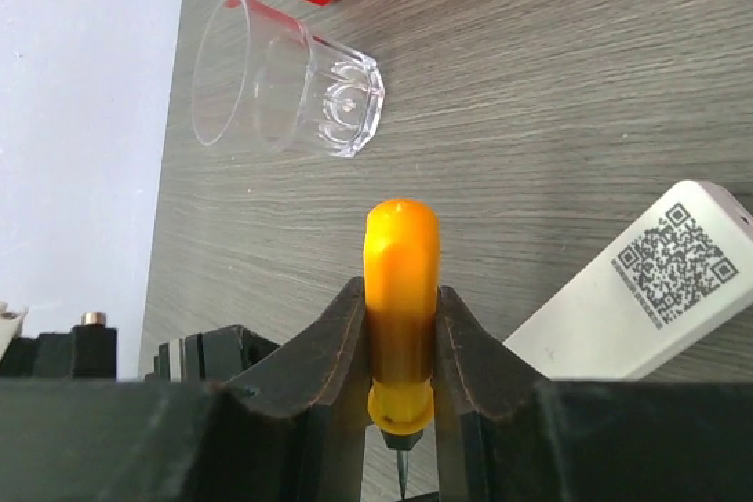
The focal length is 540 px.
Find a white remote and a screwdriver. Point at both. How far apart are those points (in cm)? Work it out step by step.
White remote: pixel (695, 259), depth ≈ 15.9 cm
Screwdriver: pixel (402, 243), depth ≈ 10.5 cm
Difference in the image plane ≈ 8.6 cm
Depth difference = 15.9 − 10.5 = 5.4 cm
Distance = √(difference in the image plane² + depth difference²) = √(8.6² + 5.4²) = 10.2 cm
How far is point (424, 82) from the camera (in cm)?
29.4
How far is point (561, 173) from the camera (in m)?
0.220
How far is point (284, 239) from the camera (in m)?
0.404
